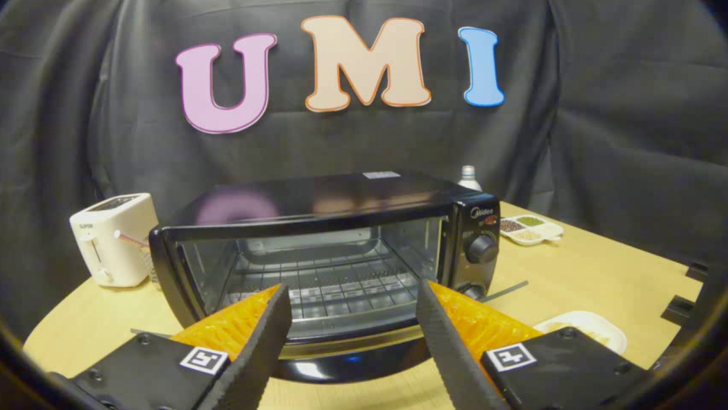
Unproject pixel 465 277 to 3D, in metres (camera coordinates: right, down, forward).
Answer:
(0.111, 0.093, 0.283)

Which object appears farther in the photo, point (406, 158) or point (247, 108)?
point (406, 158)

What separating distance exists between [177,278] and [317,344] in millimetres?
169

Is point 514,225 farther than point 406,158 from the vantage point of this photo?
No

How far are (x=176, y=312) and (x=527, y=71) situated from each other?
1101 mm

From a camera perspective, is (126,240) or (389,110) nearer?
(126,240)

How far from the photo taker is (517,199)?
2.919 feet

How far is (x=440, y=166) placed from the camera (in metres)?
0.780

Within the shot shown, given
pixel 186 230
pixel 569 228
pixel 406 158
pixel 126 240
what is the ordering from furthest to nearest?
pixel 406 158 > pixel 569 228 > pixel 126 240 > pixel 186 230

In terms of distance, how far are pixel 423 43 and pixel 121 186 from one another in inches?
41.45

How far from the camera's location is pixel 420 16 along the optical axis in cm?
62.8

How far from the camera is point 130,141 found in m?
0.595

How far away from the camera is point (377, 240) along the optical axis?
48.5 centimetres

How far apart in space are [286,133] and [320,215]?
526 mm

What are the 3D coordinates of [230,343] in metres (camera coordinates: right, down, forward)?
(-0.049, 0.061, 0.084)

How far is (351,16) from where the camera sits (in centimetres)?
60.0

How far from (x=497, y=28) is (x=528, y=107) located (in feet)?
1.098

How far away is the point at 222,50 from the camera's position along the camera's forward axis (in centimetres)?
57.6

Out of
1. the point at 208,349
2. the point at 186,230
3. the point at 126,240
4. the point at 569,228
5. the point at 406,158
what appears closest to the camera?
the point at 208,349

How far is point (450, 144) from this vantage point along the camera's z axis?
0.766 meters

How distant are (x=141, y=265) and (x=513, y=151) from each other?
1.062 meters

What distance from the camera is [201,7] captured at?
20.24 inches

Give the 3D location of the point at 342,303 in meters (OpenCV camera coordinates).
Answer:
(-0.027, 0.145, 0.336)
